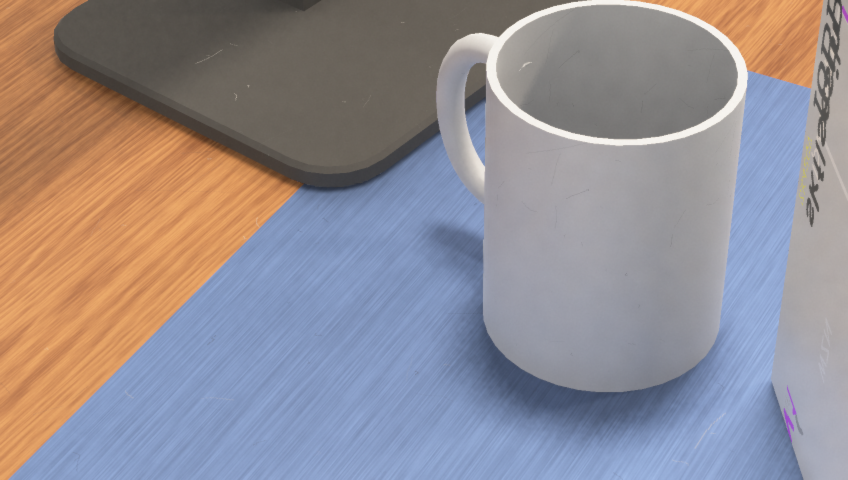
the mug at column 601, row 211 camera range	61.4cm
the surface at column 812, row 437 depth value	61.4cm
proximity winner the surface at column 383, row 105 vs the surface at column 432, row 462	the surface at column 432, row 462
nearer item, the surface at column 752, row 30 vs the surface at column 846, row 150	the surface at column 846, row 150
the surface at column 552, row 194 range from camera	61.7cm
